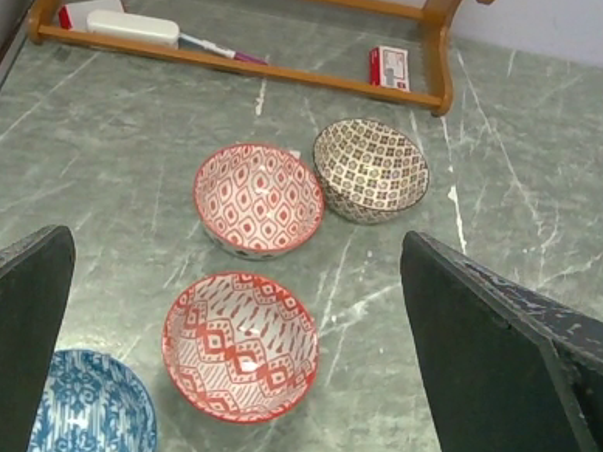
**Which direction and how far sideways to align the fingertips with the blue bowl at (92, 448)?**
Laterally, the blue bowl at (92, 448) lies away from the gripper tips by 4.3 inches left.

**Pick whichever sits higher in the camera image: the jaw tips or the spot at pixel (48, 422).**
The jaw tips are higher in the camera image.

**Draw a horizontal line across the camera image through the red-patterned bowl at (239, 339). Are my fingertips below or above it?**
In the camera image, the fingertips are above the red-patterned bowl at (239, 339).

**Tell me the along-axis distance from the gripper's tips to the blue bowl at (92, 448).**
Measured along the approach axis, the fingertips are short of the blue bowl at (92, 448) by 1.7 inches.

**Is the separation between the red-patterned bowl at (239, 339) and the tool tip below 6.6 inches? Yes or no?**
No

